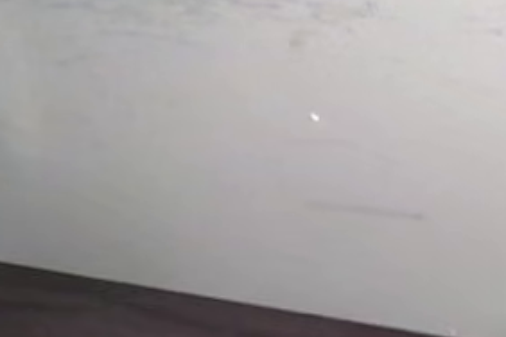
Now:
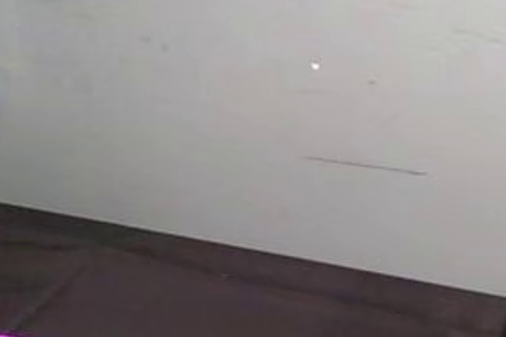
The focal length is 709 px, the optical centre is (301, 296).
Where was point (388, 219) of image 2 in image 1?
[391, 262]
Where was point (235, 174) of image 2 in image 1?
[242, 222]
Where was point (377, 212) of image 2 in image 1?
[381, 255]
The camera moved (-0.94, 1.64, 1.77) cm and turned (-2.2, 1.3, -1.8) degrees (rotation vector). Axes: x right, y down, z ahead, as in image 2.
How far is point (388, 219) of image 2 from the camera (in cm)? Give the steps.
Same point in image 1: (391, 262)
Lens distortion: small
With the camera's turn undone = (391, 262) rotated by (2.2, -1.3, 1.8) degrees = (376, 237)
Shift in y = 237 - 219 = 18 px
Pixels from centre = 237 - 296 = -59 px
Depth = (focal length × move down - pixels from centre × move ahead) / shift = (709 × 1.64 - (-59) × 1.77) / 18 = (1162.76 - (-104.43)) / 18 = 1267.19 / 18 = 70.4 cm
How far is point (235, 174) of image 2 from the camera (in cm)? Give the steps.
Same point in image 1: (242, 222)
Lens distortion: small
With the camera's turn undone = (242, 222) rotated by (2.2, -1.3, 1.8) degrees = (228, 192)
Shift in y = 192 - 174 = 18 px
Pixels from centre = 192 - 296 = -104 px
Depth = (focal length × move down - pixels from centre × move ahead) / shift = (709 × 1.64 - (-104) × 1.77) / 18 = (1162.76 - (-184.08)) / 18 = 1346.84 / 18 = 74.8 cm
